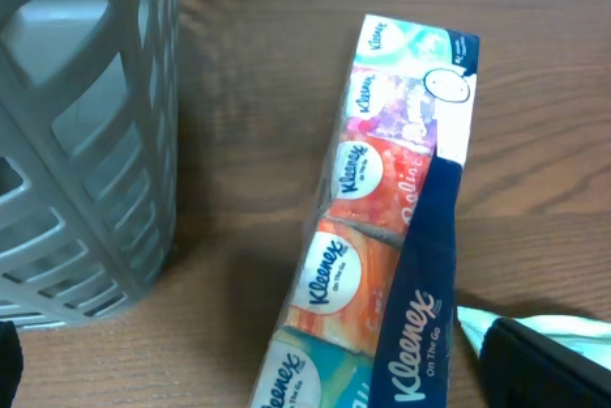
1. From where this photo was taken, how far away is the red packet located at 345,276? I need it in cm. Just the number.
18.0
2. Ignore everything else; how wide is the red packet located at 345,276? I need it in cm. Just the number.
3.7
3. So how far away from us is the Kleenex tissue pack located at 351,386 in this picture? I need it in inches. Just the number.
6.4
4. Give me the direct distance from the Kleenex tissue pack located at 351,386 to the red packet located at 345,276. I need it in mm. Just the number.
43
